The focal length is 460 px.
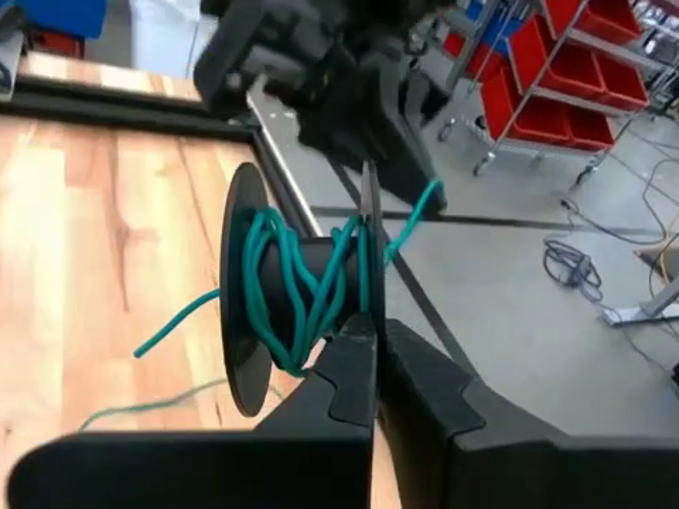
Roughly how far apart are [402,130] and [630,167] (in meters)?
5.017

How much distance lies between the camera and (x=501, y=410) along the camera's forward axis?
0.209 ft

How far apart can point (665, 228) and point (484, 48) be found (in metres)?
1.913

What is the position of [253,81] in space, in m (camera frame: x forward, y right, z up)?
(0.196, -0.037, 0.074)

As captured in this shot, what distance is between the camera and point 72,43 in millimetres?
1722

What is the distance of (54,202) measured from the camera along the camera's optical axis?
434 mm

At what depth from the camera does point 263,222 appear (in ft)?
0.419

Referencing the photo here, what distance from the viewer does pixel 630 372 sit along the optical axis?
190.9 centimetres

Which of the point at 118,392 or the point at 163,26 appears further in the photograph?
the point at 163,26

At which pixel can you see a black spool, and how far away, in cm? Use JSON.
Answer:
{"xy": [242, 311], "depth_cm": 11.9}

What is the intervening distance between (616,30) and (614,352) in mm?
1824

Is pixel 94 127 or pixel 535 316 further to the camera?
pixel 535 316

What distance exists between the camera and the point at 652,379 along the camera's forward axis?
192.1cm

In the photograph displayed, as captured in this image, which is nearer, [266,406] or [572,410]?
[266,406]

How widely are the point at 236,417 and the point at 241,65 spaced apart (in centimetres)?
25.4

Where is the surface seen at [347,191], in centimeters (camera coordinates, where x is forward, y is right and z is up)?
(221.2, 3.7, 30.3)

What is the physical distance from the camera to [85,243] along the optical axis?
1.346ft

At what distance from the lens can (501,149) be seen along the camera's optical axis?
2984mm
